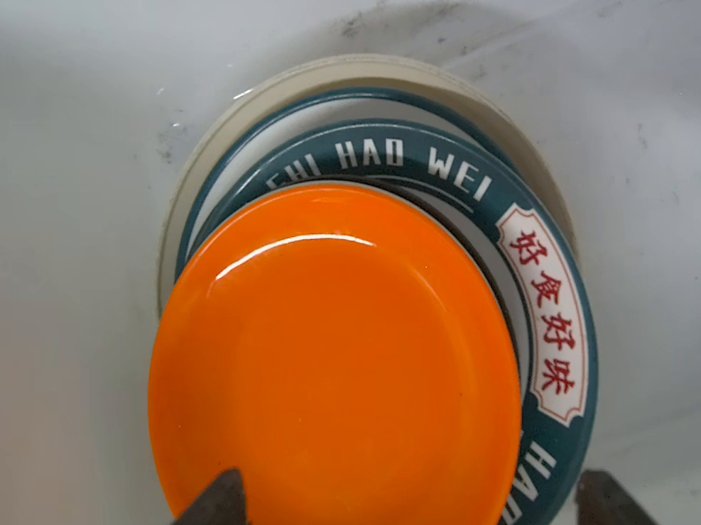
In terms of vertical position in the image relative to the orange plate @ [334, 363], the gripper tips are further down.
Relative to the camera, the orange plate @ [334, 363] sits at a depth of 18cm.
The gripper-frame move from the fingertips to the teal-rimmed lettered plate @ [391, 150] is 0cm left, 2cm up and 13cm forward.
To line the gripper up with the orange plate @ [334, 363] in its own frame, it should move 3cm left and 4cm down.
